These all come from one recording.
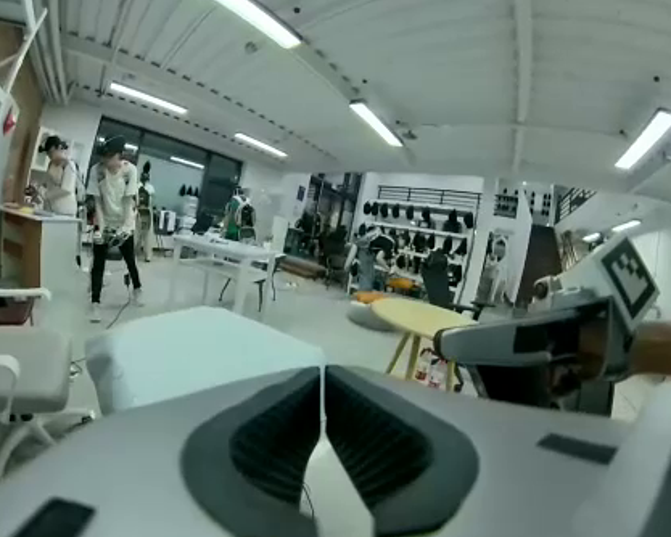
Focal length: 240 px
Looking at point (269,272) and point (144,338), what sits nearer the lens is point (144,338).
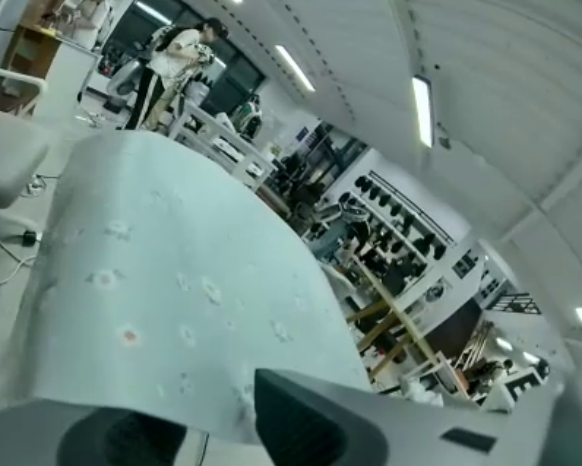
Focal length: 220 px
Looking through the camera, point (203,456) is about 44 cm away.
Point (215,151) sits 171 cm from the camera.
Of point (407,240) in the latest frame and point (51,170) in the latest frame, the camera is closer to point (51,170) in the latest frame.
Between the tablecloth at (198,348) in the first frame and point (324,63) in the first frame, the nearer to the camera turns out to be the tablecloth at (198,348) in the first frame.
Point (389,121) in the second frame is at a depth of 403 cm.
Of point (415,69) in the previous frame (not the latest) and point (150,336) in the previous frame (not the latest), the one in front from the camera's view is point (150,336) in the previous frame (not the latest).
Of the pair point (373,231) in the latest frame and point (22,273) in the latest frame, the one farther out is point (373,231) in the latest frame.
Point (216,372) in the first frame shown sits 51 cm from the camera.
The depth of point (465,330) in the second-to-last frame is 17 cm.
